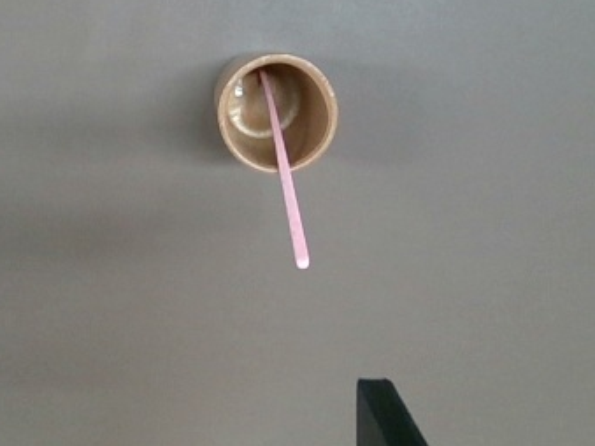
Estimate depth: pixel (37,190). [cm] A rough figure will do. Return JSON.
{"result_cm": 57}
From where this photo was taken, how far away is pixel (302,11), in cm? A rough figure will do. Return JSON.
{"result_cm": 56}
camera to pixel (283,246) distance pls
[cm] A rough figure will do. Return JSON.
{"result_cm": 61}
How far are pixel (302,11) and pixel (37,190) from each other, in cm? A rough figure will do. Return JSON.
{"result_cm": 28}
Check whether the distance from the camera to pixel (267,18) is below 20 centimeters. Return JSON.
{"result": false}
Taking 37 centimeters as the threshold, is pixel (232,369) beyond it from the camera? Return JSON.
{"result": true}
